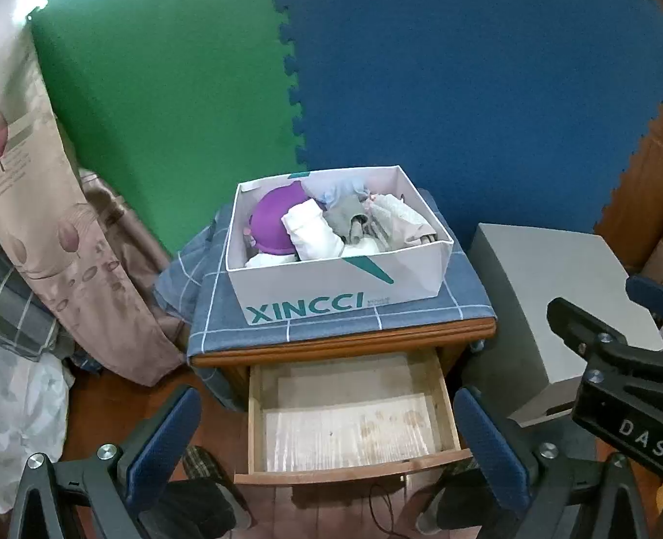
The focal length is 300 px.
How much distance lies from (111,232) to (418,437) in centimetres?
93.6

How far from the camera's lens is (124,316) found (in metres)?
0.660

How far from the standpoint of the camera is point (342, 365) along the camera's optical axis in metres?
0.603

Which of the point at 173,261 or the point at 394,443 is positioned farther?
the point at 173,261

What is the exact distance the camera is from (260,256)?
17.07 inches

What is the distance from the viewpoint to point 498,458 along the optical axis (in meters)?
0.066

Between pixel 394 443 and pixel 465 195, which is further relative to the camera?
pixel 465 195

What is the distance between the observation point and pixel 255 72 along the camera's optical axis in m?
0.508

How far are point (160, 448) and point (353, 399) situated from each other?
0.530 m

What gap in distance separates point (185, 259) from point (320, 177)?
0.421m

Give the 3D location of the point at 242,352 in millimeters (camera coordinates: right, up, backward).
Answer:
(-124, -114, -392)

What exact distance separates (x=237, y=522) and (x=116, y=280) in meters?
0.668

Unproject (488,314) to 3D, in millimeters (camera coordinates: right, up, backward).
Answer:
(242, -65, -413)

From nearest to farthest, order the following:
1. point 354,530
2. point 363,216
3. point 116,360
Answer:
point 363,216 → point 354,530 → point 116,360

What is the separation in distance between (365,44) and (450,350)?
0.610 meters

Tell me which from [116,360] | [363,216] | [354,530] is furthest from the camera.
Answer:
[116,360]

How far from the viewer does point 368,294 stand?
0.406 meters

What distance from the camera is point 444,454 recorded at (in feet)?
1.170

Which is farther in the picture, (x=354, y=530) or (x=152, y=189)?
(x=152, y=189)

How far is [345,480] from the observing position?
1.143 feet

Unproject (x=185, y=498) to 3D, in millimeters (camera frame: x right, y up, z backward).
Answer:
(-259, -394, -362)

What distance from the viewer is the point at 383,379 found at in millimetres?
577

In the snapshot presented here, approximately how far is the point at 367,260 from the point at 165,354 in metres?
0.712
